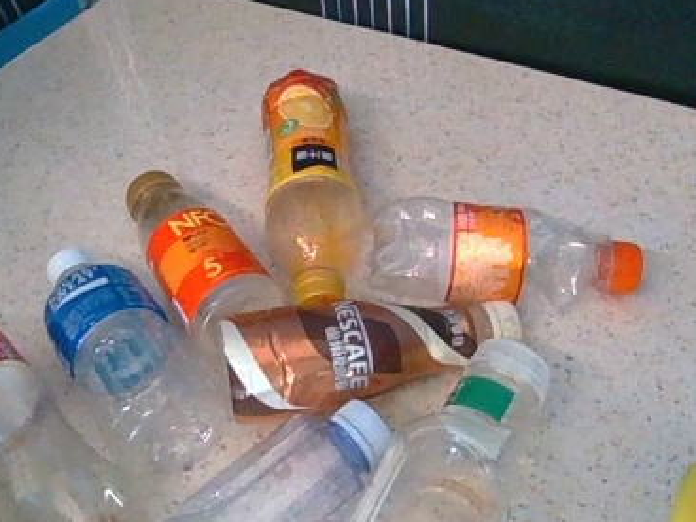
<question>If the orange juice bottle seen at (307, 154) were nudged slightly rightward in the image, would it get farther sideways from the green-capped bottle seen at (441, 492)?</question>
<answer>No</answer>
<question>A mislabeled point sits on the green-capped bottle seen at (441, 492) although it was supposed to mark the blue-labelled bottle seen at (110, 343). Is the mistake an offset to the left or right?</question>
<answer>Right</answer>
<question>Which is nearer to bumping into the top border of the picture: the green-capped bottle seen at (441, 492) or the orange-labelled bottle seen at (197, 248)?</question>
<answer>The orange-labelled bottle</answer>
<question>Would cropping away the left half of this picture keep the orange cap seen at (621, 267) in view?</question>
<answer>Yes</answer>
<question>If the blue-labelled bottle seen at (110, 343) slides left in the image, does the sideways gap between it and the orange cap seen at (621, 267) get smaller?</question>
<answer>No</answer>
